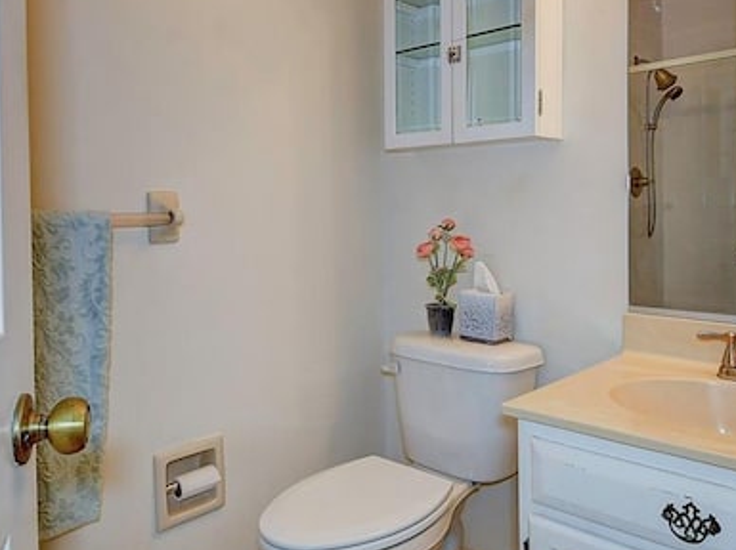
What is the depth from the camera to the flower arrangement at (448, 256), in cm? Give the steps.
Opposite edges: (467, 235), (433, 300)
True span across the view: about 21.5 cm
Span in pixels = sqrt((467 - 433)^2 + (300 - 235)^2) = 73 px
Focal length: about 600 px
Distance = focal length * true span / span in pixels = 600 * 21.5 / 73 = 176.7 cm
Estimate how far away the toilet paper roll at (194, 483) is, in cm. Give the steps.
Opposite edges: (170, 494), (220, 473)
True span across the view: about 13.4 cm
Span in pixels = sqrt((220 - 170)^2 + (494 - 473)^2) = 54 px
Distance = focal length * true span / span in pixels = 600 * 13.4 / 54 = 148.9 cm
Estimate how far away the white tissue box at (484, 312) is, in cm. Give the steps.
Opposite edges: (454, 316), (514, 316)
True span across the view: about 16.0 cm
Span in pixels = 514 - 454 = 60 px
Distance = focal length * true span / span in pixels = 600 * 16.0 / 60 = 160.0 cm
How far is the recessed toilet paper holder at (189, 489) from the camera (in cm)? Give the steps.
Opposite edges: (221, 436), (157, 531)
True span across the view: about 28.7 cm
Span in pixels = sqrt((221 - 157)^2 + (531 - 436)^2) = 115 px
Distance = focal length * true span / span in pixels = 600 * 28.7 / 115 = 149.7 cm
